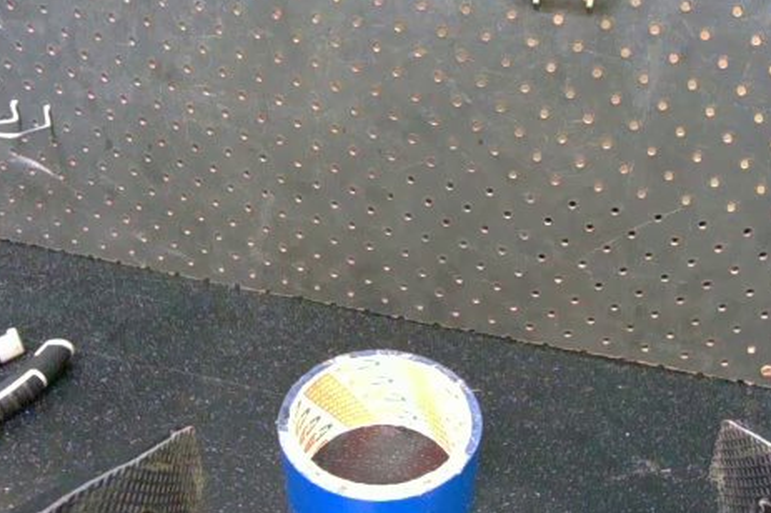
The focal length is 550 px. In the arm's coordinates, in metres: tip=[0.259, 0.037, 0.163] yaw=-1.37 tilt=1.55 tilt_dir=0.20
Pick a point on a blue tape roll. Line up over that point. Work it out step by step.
Blue tape roll: pixel (378, 450)
Going straight down, the gripper lands: below the picture
Offset right in the picture ~ -0.031 m
Offset up in the picture ~ 0.131 m
Picture right, in the arm's axes = (cos(yaw), sin(yaw)) = (cos(-1.37), sin(-1.37)) = (0.199, -0.980)
Picture up, in the arm's axes = (-sin(yaw), cos(yaw)) = (0.980, 0.199)
Move = offset right * picture right + offset up * picture up = -0.031 * (0.199, -0.980) + 0.131 * (0.980, 0.199) = (0.122, 0.056) m
New position = tip + move = (0.259, 0.037) + (0.122, 0.056) = (0.381, 0.093) m
Distance to move = sqrt(0.122**2 + 0.056**2) = 0.134 m
Lined up to begin with (within 0.02 m)? 0.134 >= 0.02, so no
